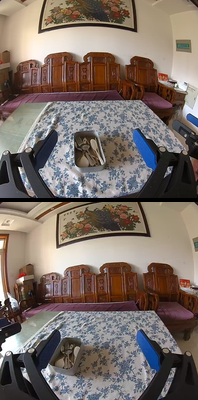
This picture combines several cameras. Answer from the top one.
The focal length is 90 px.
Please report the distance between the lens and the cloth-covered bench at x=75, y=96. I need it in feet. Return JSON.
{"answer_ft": 4.3}
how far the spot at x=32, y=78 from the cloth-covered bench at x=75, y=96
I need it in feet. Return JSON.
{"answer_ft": 3.2}
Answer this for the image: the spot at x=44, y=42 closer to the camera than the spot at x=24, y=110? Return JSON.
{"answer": false}
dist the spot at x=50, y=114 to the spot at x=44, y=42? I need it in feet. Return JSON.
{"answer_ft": 4.7}
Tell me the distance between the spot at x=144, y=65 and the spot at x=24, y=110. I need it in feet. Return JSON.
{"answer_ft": 6.3}
